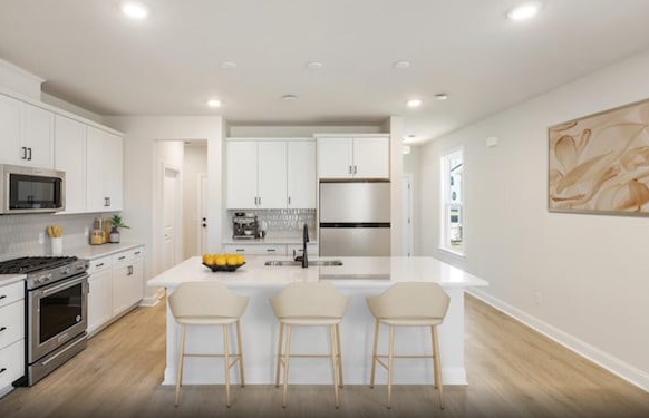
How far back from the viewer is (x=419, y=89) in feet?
12.9

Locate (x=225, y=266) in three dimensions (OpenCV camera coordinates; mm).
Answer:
(-777, 456, 2971)

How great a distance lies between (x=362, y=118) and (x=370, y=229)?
1.53 metres

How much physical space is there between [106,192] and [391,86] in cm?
361

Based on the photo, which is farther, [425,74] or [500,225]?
[500,225]

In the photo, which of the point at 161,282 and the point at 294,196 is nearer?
the point at 161,282

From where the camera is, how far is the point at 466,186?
5952 mm

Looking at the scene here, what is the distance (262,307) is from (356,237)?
240cm

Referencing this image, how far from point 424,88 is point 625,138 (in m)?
1.77

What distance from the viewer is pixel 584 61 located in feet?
10.1

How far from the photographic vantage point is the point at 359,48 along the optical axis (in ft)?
9.39

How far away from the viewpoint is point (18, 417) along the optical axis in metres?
2.43

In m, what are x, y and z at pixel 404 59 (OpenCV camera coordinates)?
(0.65, -1.23, 3.08)

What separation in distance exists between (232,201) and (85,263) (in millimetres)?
2133

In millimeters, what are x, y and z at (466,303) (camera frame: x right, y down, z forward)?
(1970, 1313, 5227)

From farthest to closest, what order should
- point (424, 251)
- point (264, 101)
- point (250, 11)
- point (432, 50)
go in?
1. point (424, 251)
2. point (264, 101)
3. point (432, 50)
4. point (250, 11)

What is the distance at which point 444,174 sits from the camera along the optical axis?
22.9 feet

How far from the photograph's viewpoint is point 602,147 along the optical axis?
3.22 meters

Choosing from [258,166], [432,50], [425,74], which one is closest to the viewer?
[432,50]

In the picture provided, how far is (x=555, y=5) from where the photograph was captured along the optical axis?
2.21 m

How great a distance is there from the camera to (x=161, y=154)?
17.9 ft

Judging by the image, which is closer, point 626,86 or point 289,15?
point 289,15

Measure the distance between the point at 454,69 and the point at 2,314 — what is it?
397 cm
